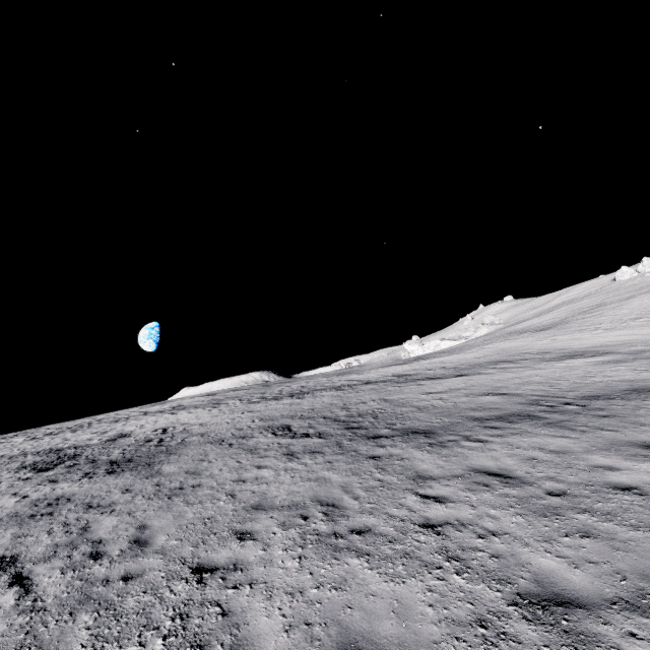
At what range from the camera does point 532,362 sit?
991 inches

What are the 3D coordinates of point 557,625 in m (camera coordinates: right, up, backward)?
(2.72, -3.52, -3.81)

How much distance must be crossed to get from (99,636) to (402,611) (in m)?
4.17

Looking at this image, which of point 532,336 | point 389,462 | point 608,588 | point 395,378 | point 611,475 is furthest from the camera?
point 532,336

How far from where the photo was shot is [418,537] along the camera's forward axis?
5.79 m

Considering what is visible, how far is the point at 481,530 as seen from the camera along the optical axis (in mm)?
5773

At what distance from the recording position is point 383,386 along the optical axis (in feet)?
84.7

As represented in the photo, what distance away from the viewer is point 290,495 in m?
8.22

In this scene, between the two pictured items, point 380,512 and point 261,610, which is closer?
point 261,610

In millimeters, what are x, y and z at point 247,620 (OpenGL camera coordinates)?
(-1059, -4021, -4430)

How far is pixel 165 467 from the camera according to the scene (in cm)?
1222

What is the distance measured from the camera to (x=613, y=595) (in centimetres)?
412

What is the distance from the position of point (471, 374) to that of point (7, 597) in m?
25.2

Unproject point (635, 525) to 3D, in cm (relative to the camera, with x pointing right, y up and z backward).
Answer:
(517, -334, -541)

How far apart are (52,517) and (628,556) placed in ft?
42.0

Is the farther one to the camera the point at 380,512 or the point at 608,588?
the point at 380,512

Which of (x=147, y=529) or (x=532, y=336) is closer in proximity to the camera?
(x=147, y=529)

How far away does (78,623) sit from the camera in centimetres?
477

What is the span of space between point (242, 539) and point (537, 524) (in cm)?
549

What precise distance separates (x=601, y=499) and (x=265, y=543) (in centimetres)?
655

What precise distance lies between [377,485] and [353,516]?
151 centimetres

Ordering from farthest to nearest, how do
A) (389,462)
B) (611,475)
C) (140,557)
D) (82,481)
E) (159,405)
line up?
(159,405) → (82,481) → (389,462) → (611,475) → (140,557)

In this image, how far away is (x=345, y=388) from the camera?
1122 inches
